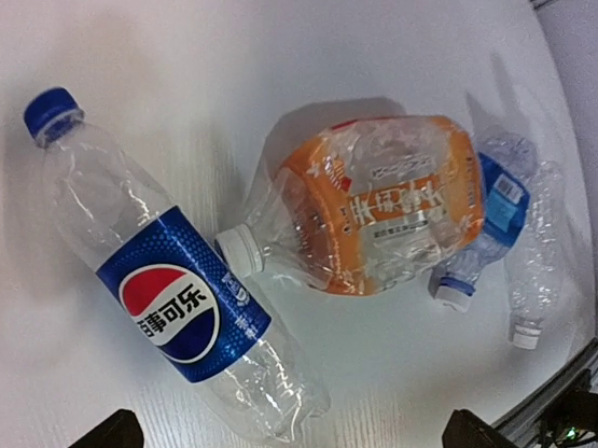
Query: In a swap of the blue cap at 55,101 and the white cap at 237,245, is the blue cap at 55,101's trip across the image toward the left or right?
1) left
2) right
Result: 2
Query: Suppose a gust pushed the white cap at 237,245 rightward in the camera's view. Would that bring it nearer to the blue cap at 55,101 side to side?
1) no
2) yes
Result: 1
